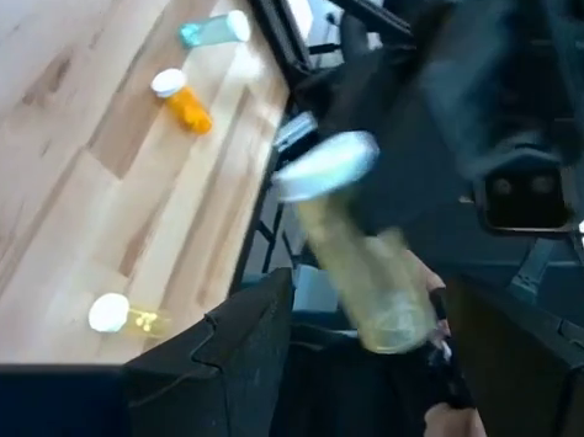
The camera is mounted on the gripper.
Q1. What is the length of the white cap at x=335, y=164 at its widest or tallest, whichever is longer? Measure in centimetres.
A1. Taking its longest dimension, the white cap at x=335, y=164 measures about 2.9 centimetres.

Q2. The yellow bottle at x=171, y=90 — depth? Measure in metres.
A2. The camera sees the yellow bottle at x=171, y=90 at a depth of 0.339 metres.

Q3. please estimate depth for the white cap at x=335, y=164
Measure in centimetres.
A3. Measured from the camera, the white cap at x=335, y=164 is 10.3 centimetres away.

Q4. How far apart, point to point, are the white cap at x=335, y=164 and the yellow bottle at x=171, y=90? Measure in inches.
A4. Measured in 3D, the distance from the white cap at x=335, y=164 to the yellow bottle at x=171, y=90 is 11.5 inches.

